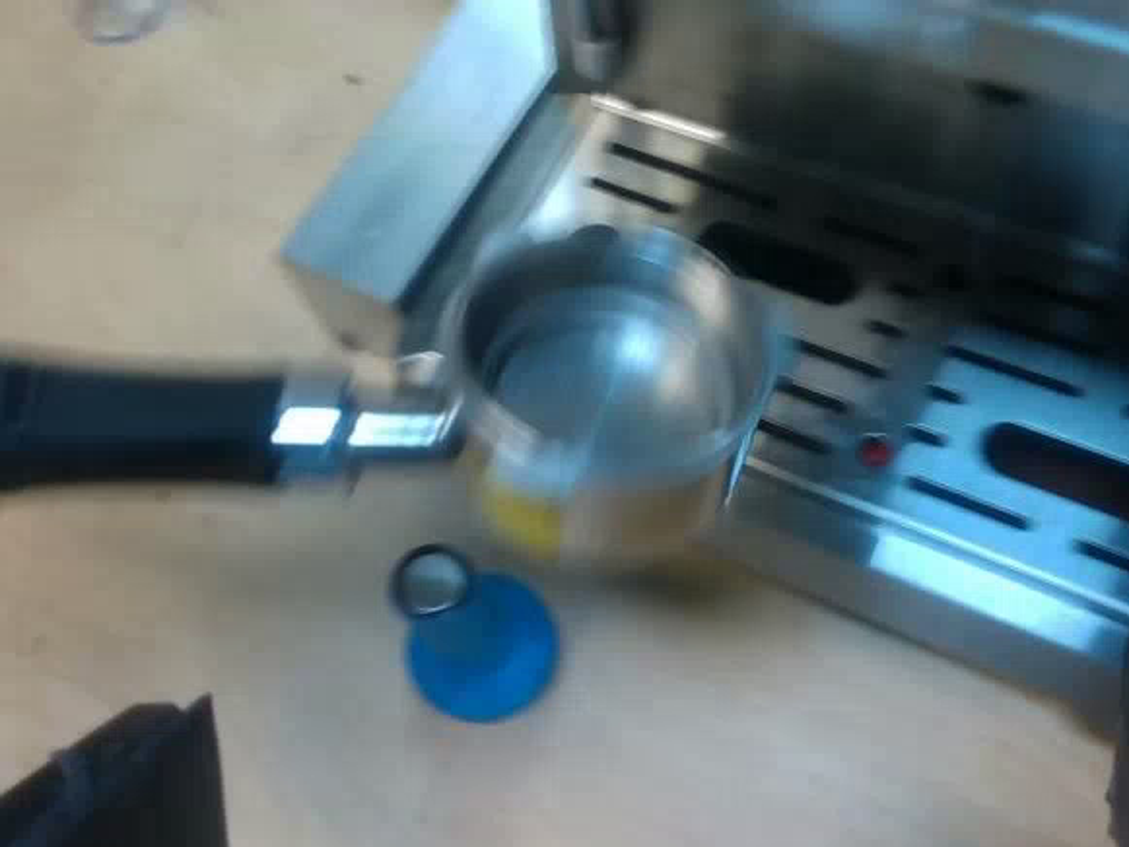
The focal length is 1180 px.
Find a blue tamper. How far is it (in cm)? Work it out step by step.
Position in the image: (478, 649)
Opposite edges: (408, 645), (551, 611)
Span in pixels = √((551 - 408)² + (645 - 611)²) = 147 px
Physical span ≈ 4.8 cm
Distance = focal length · physical span / span in pixels = 1180 · 4.8 / 147 = 38.5 cm
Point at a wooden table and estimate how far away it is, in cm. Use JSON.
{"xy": [778, 779], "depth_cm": 37.2}
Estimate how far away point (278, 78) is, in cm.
52.3
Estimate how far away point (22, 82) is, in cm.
54.0
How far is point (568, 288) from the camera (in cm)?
23.5
